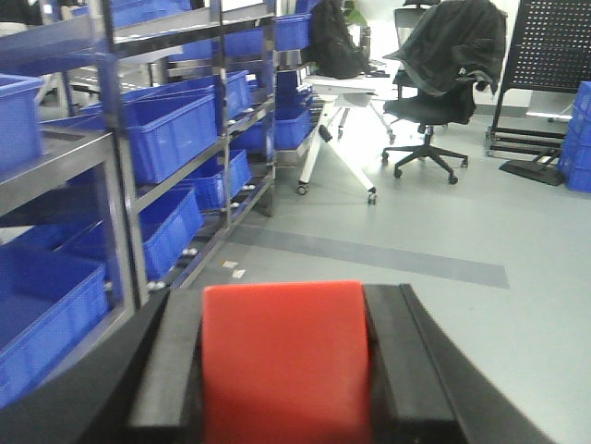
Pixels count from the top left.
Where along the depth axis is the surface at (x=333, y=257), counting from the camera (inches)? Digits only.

88.4

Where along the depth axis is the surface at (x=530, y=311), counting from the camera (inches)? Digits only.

74.6

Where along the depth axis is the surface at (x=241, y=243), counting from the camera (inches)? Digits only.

92.5

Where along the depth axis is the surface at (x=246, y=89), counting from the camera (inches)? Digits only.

84.9

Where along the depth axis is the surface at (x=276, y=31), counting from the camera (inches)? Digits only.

92.6

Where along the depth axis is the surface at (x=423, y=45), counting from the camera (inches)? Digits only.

128.0

